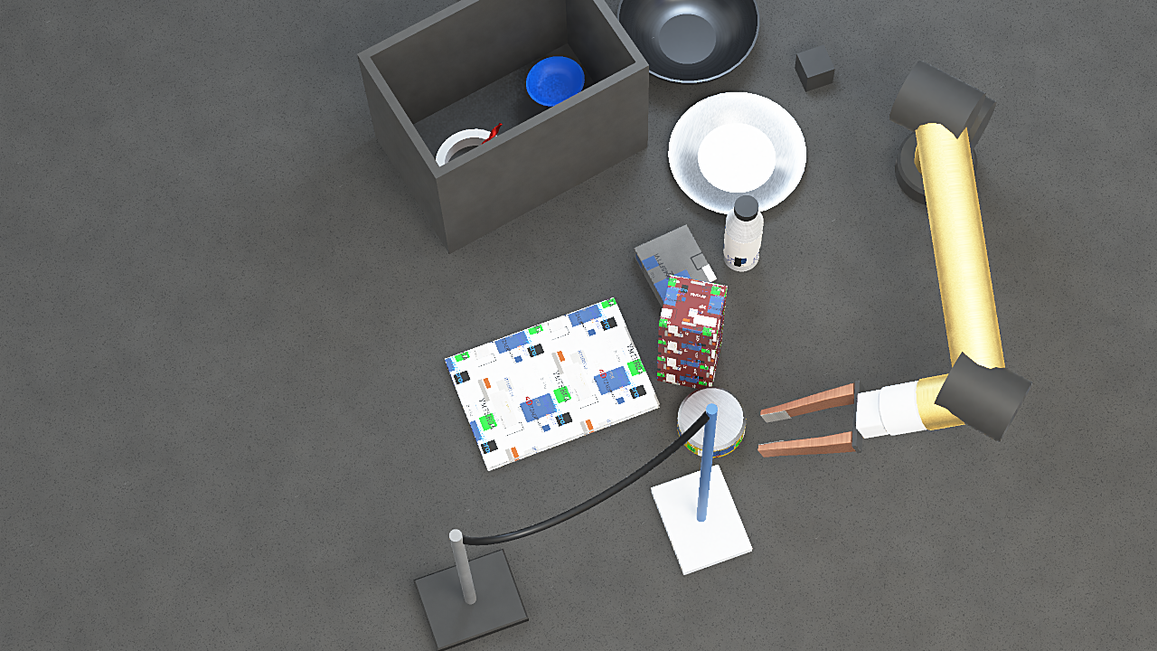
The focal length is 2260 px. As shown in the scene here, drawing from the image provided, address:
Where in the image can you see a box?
(691, 332)

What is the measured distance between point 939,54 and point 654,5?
38.7 cm

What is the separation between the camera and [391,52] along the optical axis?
2.805m

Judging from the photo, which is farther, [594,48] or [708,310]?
[594,48]

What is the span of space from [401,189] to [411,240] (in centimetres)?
7.6

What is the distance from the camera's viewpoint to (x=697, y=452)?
2.797 meters

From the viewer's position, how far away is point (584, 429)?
281.4cm

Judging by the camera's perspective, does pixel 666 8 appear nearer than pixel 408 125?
No

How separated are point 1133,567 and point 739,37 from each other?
0.863 metres

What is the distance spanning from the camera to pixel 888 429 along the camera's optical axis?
2.629 m

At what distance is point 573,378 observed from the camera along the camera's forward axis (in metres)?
2.840

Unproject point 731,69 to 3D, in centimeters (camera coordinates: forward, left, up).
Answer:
(295.7, -20.1, 33.5)

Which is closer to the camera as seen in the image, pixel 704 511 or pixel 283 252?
pixel 704 511

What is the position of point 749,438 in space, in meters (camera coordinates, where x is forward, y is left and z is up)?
(2.816, -0.214, -0.140)

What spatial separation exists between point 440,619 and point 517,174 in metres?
0.562

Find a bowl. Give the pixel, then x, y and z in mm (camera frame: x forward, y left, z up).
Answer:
(554, 80), at (2965, 31, 321)

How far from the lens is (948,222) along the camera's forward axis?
260.9 cm

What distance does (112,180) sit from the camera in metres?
2.973

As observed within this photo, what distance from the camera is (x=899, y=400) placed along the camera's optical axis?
2.616 m
